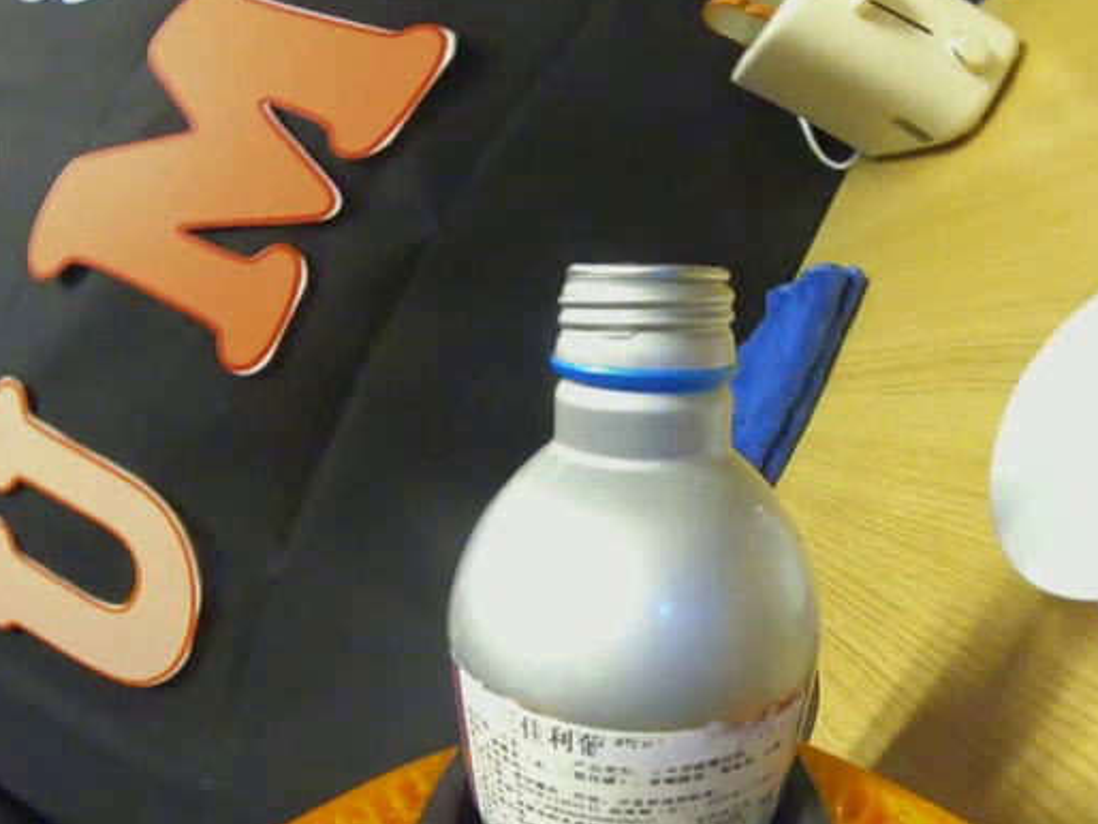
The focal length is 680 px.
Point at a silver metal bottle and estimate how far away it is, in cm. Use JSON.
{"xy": [633, 607], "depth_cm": 8.5}
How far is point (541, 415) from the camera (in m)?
0.535
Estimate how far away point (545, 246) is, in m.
0.500
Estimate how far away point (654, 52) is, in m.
0.479
